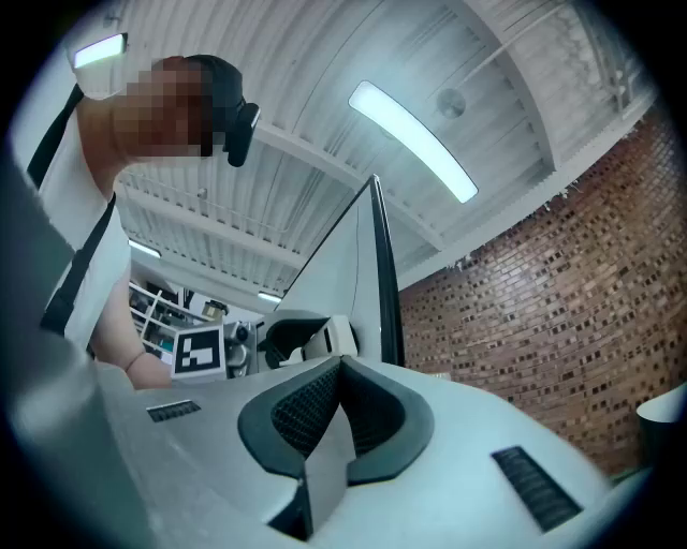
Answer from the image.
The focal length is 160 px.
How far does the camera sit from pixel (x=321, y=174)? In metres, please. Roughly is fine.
Approximately 1.54 metres.

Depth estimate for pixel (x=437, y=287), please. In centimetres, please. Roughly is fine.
Approximately 189 centimetres.

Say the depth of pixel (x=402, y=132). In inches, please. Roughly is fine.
Approximately 32 inches.

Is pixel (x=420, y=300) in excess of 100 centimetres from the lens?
Yes.

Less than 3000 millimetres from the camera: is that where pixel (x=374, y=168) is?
Yes.

